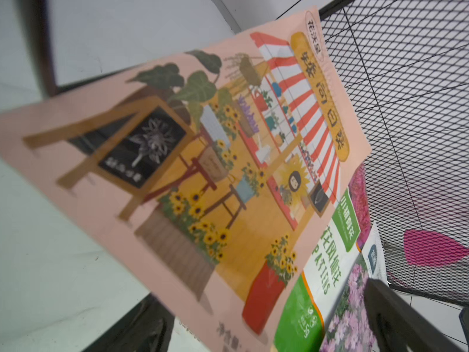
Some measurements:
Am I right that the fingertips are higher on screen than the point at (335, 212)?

No.

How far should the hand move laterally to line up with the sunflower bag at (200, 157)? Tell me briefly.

Looks like 2.3 centimeters to the left.

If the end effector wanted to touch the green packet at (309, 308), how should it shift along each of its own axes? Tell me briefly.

You'd move 3.2 centimeters to the right, 4.1 centimeters down and 1.5 centimeters forward.

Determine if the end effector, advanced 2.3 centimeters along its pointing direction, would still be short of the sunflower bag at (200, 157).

no

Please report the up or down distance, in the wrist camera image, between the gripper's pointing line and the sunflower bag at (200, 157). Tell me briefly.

About 5.9 centimeters up.

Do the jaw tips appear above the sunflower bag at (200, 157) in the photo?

No.

